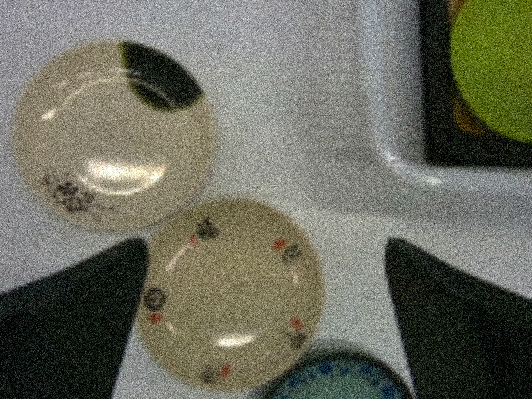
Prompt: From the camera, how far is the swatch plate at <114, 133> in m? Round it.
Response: 0.32

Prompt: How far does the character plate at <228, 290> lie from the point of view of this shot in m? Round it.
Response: 0.32

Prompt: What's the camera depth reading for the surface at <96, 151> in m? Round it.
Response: 0.32

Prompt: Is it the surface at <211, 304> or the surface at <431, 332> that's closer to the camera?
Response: surface at <431, 332>

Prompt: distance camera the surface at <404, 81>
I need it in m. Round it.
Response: 0.36

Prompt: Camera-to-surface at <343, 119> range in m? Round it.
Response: 0.36

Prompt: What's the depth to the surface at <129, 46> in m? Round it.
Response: 0.32

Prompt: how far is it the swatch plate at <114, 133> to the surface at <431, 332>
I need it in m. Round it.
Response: 0.29

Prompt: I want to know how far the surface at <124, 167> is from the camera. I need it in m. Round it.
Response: 0.32

